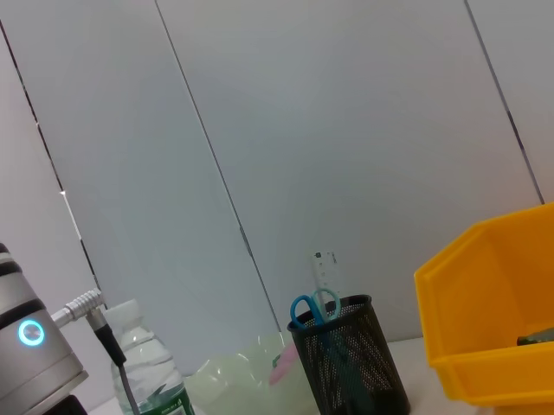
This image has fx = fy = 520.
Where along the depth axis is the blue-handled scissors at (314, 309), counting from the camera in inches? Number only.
19.9

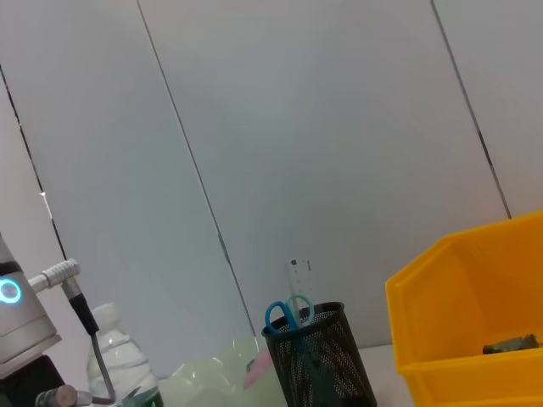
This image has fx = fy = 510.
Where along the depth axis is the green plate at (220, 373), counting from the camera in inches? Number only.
27.3

